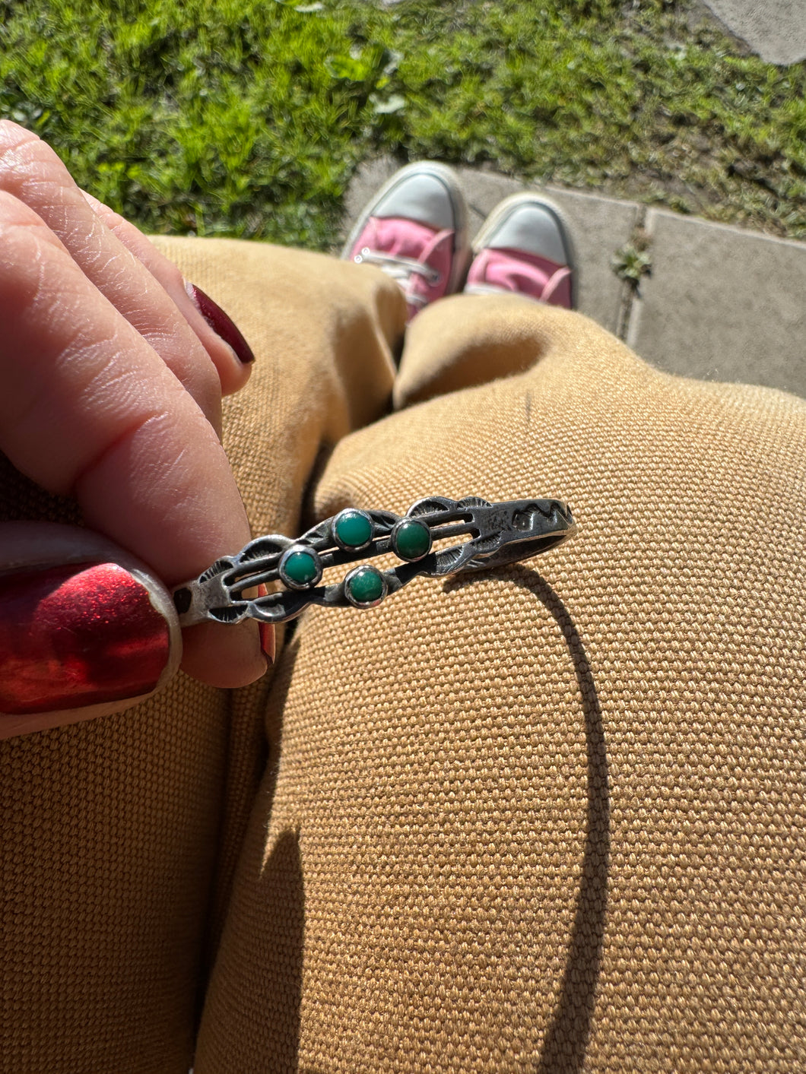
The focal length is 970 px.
Prompt: Planning a pinch grasp on the pink sneaker at (x=415, y=233): how wide is it?
Response: around 10.3 centimetres

